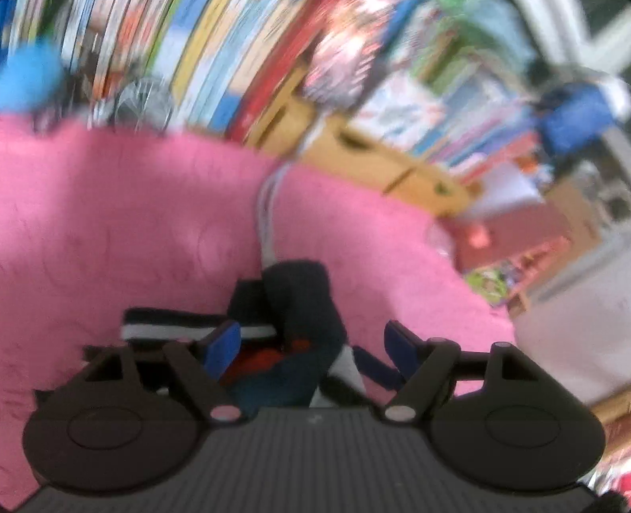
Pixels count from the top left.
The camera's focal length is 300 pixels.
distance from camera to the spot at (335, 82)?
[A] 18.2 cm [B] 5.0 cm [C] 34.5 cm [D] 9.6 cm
C
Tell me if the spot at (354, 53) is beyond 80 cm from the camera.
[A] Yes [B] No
B
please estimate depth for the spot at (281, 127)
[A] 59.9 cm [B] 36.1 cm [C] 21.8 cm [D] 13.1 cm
B
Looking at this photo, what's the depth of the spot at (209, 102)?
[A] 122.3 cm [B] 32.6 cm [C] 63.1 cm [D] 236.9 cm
B
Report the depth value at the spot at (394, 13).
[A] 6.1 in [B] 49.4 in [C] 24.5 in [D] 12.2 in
D
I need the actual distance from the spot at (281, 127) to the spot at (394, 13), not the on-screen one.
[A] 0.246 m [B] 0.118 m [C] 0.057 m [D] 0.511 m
A
